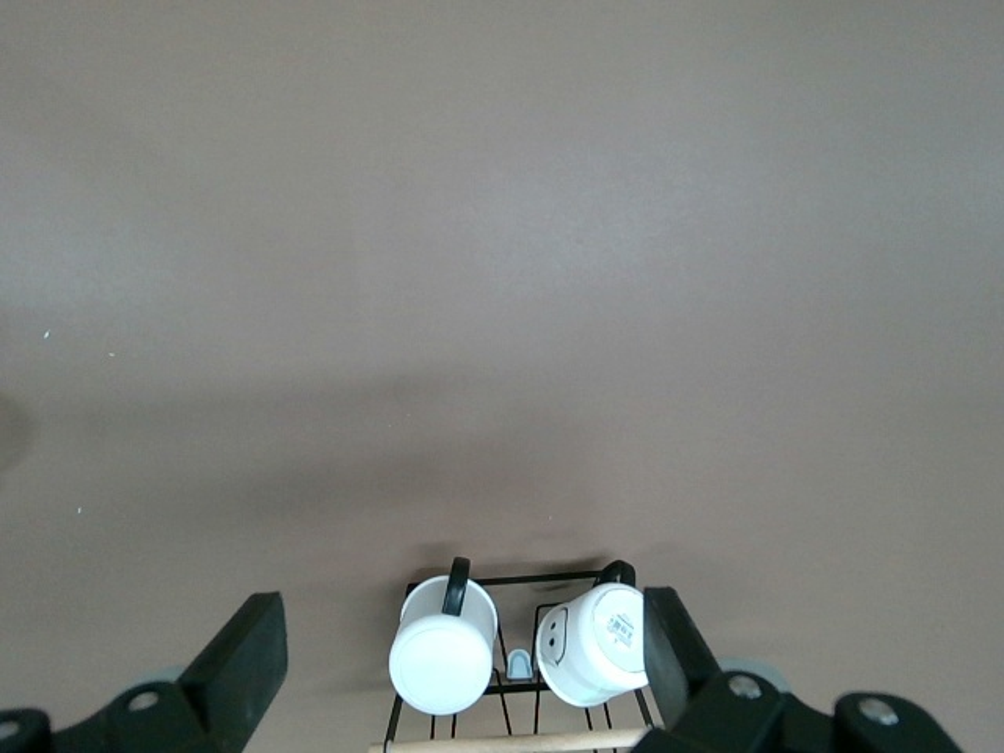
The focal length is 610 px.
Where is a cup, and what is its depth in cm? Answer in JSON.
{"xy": [441, 651], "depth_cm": 51.2}
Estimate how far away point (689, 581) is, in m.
0.658
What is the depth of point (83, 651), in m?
0.661
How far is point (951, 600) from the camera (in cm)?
66.6
